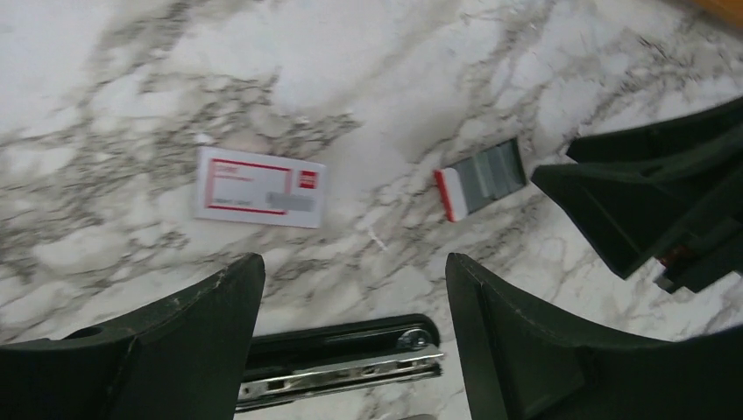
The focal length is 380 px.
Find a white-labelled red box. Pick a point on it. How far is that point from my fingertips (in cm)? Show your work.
Where the fingertips would meet: at (356, 262), depth ~ 14.9 cm
White-labelled red box: at (260, 186), depth ~ 21.1 cm
Forward = object depth - fingertip depth = 21.1 - 14.9 = 6.2 cm
Right of the fingertips ~ -5.7 cm
Down from the fingertips ~ -3.4 cm
Straight-line distance = sqrt(forward**2 + right**2 + down**2) = sqrt(6.2**2 + (-5.7)**2 + (-3.4)**2) = 9.1 cm
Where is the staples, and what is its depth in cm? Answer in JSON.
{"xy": [490, 166], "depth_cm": 26.7}
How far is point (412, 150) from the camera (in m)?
0.253
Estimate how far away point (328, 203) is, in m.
0.237
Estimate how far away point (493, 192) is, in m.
0.271
